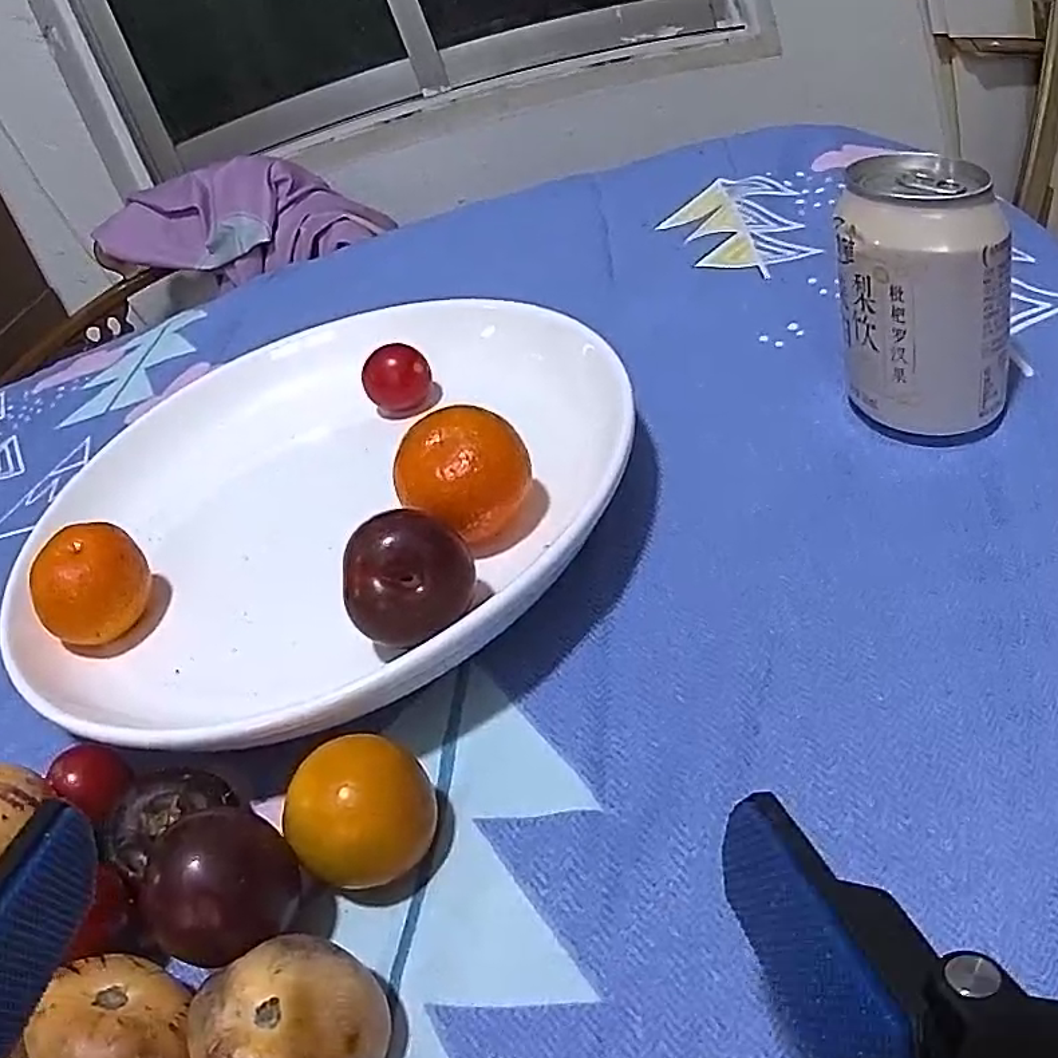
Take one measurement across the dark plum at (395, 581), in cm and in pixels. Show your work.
Physical size ~ 3.8 cm
Endpoints: (347, 614), (459, 539)
Size in pixels = sqrt((459 - 347)**2 + (614 - 539)**2) = 135 px
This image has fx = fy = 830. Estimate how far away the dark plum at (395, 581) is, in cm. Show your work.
Distance from the camera = focal length * physical size / size in pixels = 830 * 3.8 / 135 = 23.4 cm
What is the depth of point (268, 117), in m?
1.354
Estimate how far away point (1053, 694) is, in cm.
16.5
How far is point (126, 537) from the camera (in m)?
0.300
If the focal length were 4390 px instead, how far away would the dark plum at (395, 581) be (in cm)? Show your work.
Distance from the camera = focal length * physical size / size in pixels = 4390 * 3.8 / 135 = 123.6 cm
